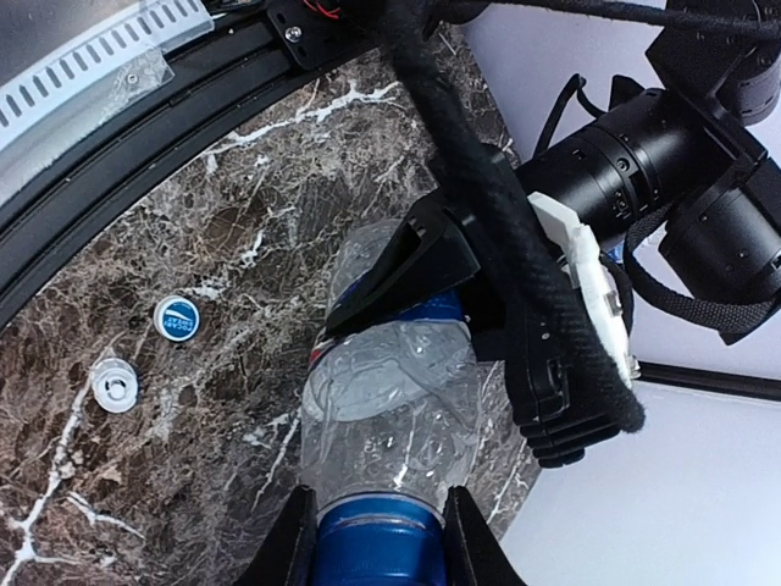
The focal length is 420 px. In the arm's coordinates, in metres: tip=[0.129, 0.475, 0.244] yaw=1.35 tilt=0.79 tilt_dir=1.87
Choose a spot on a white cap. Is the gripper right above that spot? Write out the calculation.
White cap: pixel (112, 385)
Spot straight below the gripper: (380, 505)
Offset right in the picture ≈ -0.044 m
Offset up in the picture ≈ -0.015 m (as if seen from straight overhead; perspective puts the point's pixel above the landing spot)
Picture right, in the arm's axes = (cos(yaw), sin(yaw)) = (cos(1.35), sin(1.35)) = (0.219, 0.976)
Picture up, in the arm's axes = (-sin(yaw), cos(yaw)) = (-0.976, 0.219)
Move = offset right × picture right + offset up × picture up = -0.044 × (0.219, 0.976) + (-0.015) × (-0.976, 0.219) = (0.005, -0.046) m
Target = tip + move = (0.129, 0.475) + (0.005, -0.046) = (0.134, 0.429) m
Distance to move = √(0.005² + (-0.046)²) = 0.046 m
Lined up (within 0.02 m)? 0.046 ≥ 0.02, so no
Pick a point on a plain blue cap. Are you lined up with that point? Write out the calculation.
Plain blue cap: pixel (371, 537)
Spot straight below the gripper: (380, 505)
Offset right in the picture ≈ -0.012 m
Offset up in the picture ≈ 0.001 m
Picture right, in the arm's axes = (cos(yaw), sin(yaw)) = (cos(1.35), sin(1.35)) = (0.219, 0.976)
Picture up, in the arm's axes = (-sin(yaw), cos(yaw)) = (-0.976, 0.219)
Move = offset right × picture right + offset up × picture up = -0.012 × (0.219, 0.976) + 0.001 × (-0.976, 0.219) = (-0.004, -0.011) m
Target = tip + move = (0.129, 0.475) + (-0.004, -0.011) = (0.125, 0.464) m
Distance to move = √((-0.004)² + (-0.011)²) = 0.012 m
Lined up (within 0.02 m)? 0.012 < 0.02, so yes
